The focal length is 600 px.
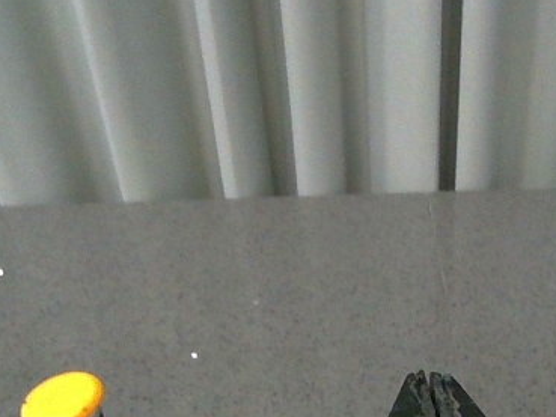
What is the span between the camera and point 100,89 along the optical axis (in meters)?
0.655

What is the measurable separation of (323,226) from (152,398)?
0.872 feet

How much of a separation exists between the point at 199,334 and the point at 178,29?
1.122ft

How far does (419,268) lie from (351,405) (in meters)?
0.180

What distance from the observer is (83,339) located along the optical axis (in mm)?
485

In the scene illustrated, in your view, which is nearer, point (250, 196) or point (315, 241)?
point (315, 241)

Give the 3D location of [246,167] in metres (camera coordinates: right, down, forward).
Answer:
(-0.034, -0.045, 0.689)

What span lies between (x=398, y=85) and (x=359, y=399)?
36.0 cm

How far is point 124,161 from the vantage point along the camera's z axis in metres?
0.692

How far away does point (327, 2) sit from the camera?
1.988ft

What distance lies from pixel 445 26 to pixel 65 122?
0.430 m

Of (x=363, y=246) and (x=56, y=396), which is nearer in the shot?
(x=56, y=396)

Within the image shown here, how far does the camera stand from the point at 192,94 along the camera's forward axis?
691 mm

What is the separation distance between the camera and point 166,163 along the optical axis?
0.712 meters

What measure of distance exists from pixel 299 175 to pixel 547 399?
38.8 cm

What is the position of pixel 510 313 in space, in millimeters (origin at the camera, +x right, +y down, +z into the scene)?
(186, 84, 458)

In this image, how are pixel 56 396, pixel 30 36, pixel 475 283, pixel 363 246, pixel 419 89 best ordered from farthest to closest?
pixel 30 36 > pixel 419 89 > pixel 363 246 > pixel 475 283 > pixel 56 396

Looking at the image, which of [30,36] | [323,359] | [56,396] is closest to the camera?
[56,396]

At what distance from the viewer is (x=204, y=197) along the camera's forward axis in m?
0.746

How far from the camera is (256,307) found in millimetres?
499

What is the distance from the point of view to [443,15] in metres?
0.600

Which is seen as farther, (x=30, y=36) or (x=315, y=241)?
(x=30, y=36)

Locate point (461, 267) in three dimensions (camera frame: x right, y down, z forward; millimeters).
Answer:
(166, 53, 526)
